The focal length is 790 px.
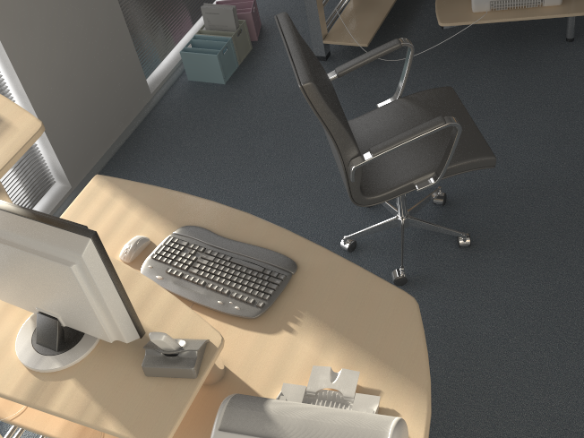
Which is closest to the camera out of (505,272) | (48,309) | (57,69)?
(48,309)

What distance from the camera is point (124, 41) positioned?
13.7ft

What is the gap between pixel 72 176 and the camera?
13.0 feet

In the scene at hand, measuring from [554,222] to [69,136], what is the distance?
7.57 feet

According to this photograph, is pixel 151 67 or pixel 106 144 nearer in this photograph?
pixel 106 144

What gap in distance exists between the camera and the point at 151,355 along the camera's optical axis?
1.99 metres

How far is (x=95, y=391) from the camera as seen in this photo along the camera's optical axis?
1.99 meters

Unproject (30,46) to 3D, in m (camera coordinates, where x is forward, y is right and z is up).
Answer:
(3.57, -1.18, 0.78)

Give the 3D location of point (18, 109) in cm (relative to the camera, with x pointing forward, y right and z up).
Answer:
(190, -66, 26)

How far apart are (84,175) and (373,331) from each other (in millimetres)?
2350

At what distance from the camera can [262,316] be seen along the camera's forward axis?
2274 millimetres

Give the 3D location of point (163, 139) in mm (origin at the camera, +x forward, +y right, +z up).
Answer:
(4232, -688, 426)

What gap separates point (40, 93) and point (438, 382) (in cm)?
221

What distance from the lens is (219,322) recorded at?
2.29 metres

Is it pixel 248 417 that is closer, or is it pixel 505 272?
pixel 248 417

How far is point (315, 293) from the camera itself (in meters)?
2.30

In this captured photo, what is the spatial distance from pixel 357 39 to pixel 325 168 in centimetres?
92

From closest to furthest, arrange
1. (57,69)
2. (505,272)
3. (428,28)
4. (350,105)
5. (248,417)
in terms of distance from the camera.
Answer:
(248,417), (505,272), (57,69), (350,105), (428,28)

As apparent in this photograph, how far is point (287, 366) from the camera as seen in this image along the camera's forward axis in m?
2.14

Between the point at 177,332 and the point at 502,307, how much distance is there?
148cm

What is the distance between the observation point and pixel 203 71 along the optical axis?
177 inches

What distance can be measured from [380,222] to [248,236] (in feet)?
3.65

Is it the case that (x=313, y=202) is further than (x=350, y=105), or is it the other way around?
(x=350, y=105)
